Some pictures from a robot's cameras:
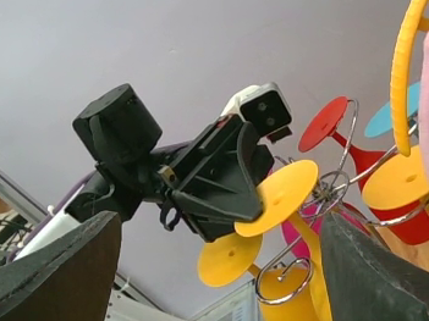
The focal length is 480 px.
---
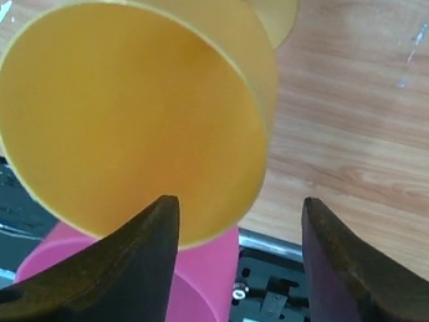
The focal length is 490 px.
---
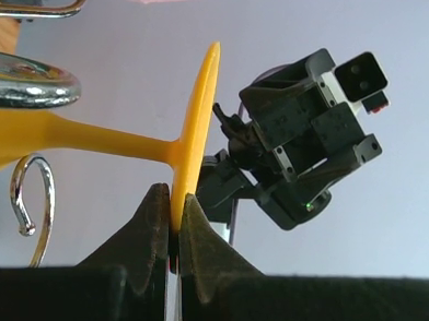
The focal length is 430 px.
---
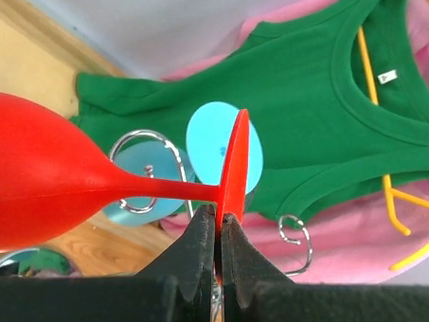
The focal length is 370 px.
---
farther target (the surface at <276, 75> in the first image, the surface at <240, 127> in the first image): surface at <276, 75> in the first image
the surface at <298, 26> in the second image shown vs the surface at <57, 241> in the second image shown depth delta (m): 0.101
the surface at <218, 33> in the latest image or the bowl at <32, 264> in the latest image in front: bowl at <32, 264> in the latest image
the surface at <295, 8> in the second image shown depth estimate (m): 0.272
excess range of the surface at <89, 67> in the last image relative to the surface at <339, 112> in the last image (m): 0.191
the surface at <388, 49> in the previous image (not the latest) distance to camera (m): 0.864
